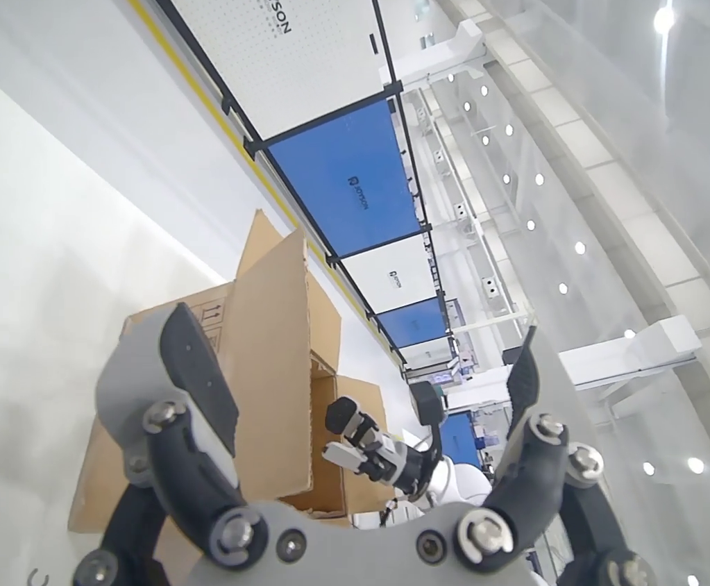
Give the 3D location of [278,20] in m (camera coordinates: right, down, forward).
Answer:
(-0.430, -1.520, 1.869)

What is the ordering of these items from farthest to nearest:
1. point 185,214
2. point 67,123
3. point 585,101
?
point 585,101 > point 185,214 > point 67,123

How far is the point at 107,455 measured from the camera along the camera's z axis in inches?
11.98

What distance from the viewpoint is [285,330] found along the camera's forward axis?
0.852 ft

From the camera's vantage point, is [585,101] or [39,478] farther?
[585,101]

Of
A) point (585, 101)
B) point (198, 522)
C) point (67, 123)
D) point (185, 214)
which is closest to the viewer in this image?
point (198, 522)

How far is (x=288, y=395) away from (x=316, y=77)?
240.1 cm

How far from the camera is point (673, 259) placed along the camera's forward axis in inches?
162.66

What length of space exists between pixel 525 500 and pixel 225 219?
204.6 cm

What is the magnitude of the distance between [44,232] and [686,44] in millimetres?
5682

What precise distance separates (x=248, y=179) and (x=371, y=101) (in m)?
0.99

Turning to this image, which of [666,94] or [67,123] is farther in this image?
[666,94]

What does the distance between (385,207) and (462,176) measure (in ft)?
16.56

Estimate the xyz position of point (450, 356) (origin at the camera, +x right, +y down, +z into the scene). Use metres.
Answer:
(1.684, 1.122, 5.772)

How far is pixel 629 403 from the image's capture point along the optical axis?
515.5cm

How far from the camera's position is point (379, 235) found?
3361 mm

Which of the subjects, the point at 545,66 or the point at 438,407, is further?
the point at 545,66

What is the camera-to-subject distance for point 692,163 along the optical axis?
12.175 ft

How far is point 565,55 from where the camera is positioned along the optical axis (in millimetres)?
5070

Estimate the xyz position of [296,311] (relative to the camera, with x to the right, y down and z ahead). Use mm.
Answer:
(-46, 15, 263)

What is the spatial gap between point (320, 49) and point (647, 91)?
4561 mm

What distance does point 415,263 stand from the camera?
12.306 ft

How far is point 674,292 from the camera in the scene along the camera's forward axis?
404.3cm
